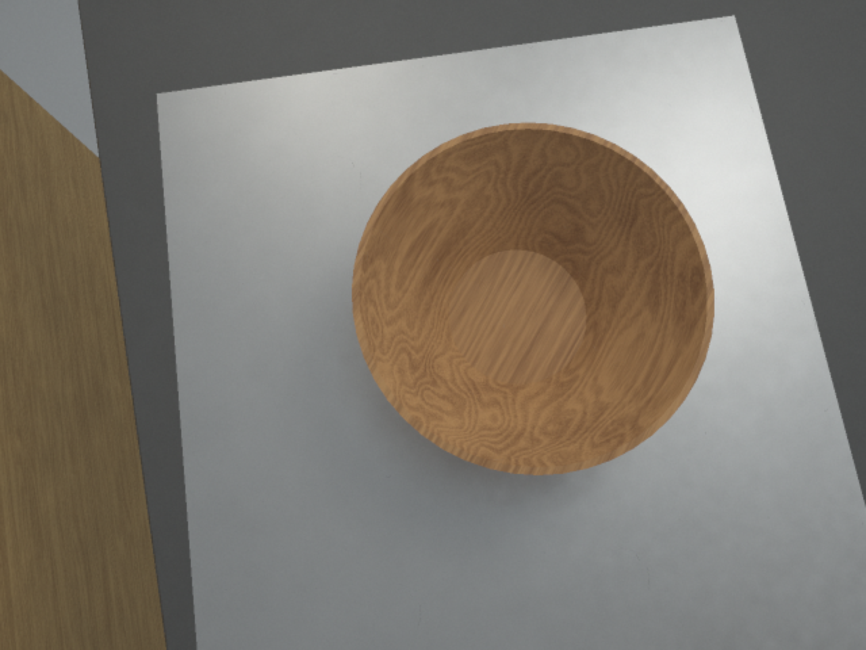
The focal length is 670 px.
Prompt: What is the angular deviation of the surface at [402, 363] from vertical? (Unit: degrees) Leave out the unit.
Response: 36

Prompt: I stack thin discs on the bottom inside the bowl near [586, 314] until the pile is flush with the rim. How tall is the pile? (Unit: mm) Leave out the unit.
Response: 73

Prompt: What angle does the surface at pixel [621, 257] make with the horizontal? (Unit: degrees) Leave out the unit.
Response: 51

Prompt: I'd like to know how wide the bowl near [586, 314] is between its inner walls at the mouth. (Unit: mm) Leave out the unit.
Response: 206

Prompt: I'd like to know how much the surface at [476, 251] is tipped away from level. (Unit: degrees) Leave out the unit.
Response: 49

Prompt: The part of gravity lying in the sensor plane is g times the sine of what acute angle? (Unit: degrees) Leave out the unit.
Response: 11

